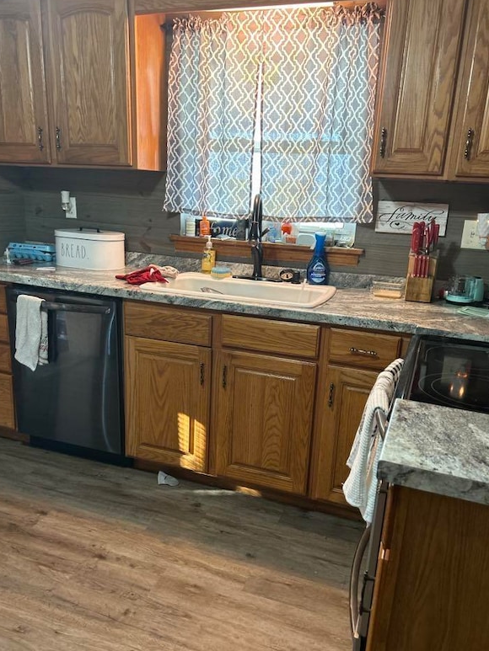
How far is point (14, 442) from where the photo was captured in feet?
9.08

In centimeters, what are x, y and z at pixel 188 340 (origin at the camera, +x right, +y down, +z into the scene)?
(-24, 7, 223)

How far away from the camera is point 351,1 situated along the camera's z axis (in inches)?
83.0

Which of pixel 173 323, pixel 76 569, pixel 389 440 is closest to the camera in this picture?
pixel 389 440

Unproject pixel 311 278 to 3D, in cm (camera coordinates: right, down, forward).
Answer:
(32, -22, 249)

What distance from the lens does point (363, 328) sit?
1953mm

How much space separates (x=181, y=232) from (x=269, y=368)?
103 cm

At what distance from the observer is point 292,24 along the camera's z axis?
7.64ft

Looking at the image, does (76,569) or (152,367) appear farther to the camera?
(152,367)

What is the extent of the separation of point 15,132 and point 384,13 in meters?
1.82

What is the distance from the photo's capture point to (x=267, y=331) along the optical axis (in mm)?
2094

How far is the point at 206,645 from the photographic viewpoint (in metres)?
1.57

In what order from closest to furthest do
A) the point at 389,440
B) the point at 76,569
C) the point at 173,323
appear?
the point at 389,440, the point at 76,569, the point at 173,323

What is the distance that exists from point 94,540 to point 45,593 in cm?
30

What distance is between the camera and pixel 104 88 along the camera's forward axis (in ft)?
7.98

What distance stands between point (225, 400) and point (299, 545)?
654 mm

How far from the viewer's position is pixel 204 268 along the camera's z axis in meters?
2.66

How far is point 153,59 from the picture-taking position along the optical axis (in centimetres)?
250

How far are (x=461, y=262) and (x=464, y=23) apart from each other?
934 mm

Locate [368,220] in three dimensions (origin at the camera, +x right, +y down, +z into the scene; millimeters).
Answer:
(571, -483, 2402)

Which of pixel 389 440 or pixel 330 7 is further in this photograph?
pixel 330 7

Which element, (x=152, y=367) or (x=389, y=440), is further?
(x=152, y=367)

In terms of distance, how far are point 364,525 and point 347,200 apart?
1.45 metres
